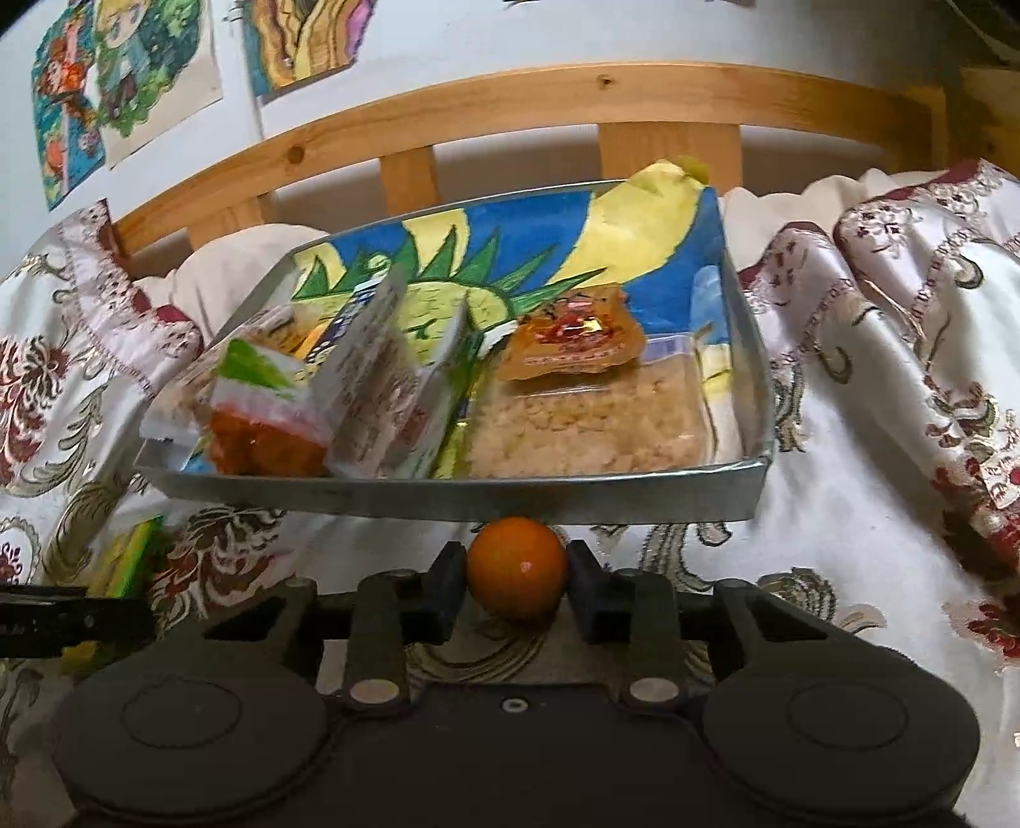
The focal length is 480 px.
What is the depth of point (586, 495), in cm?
15.6
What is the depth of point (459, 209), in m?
0.34
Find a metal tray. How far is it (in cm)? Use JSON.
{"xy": [447, 494], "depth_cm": 17.2}
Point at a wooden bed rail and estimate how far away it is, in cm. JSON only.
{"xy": [510, 102], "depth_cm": 31.3}
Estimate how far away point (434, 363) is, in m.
0.20
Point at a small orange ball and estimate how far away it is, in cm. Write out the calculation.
Position in the image: (517, 567)
Endpoints: (506, 620), (526, 518)
Size in the image = √((526 - 506)² + (620 - 518)²) = 104 px
Real size ≈ 2.9 cm
Distance from the camera = focal length · real size / size in the image = 480 · 2.9 / 104 = 13.4 cm
